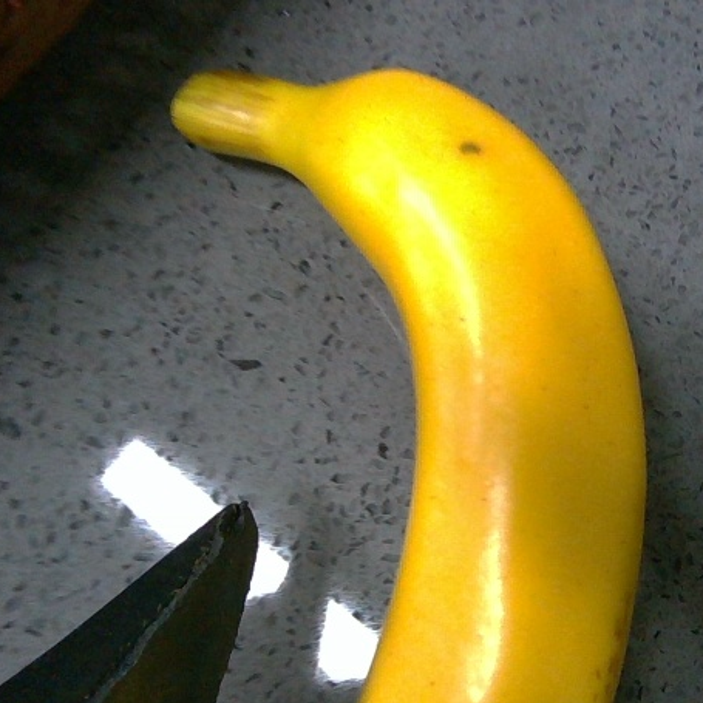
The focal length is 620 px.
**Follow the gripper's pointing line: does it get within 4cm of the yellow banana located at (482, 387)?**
yes

